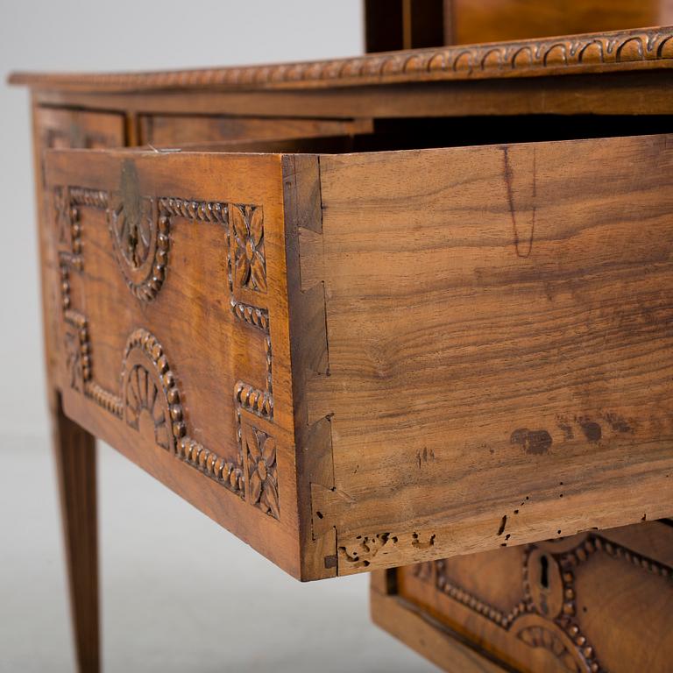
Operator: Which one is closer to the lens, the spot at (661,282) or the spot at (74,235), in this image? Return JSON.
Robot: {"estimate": "spot at (661,282)"}
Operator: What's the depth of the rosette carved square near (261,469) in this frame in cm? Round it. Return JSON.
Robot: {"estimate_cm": 86}
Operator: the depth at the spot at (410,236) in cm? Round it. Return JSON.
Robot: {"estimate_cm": 83}
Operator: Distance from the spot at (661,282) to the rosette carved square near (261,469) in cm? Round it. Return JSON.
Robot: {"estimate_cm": 21}
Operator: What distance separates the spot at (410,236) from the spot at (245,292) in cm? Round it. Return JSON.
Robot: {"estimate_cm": 8}
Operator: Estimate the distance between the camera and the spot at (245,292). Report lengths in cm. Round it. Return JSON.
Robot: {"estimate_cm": 86}
